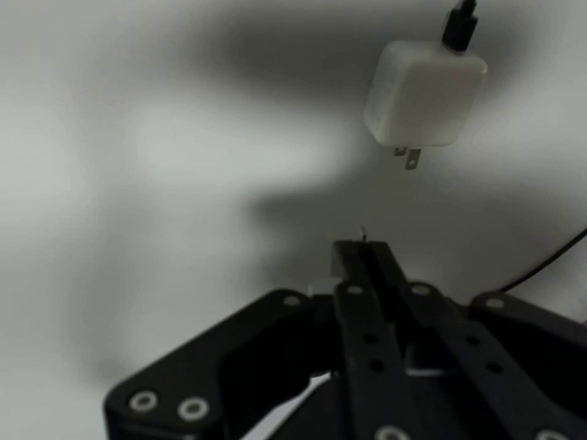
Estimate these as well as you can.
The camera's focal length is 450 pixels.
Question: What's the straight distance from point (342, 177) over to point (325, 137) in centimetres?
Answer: 3.1

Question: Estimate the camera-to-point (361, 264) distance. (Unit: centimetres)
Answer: 14.7

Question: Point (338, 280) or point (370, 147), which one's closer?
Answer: point (338, 280)

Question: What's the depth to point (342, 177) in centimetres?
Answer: 25.8

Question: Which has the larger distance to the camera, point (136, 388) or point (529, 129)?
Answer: point (529, 129)

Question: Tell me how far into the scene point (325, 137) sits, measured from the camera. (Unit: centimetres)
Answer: 23.7

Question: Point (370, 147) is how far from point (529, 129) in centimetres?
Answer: 10.1

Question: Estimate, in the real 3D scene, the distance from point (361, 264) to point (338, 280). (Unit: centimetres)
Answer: 0.9

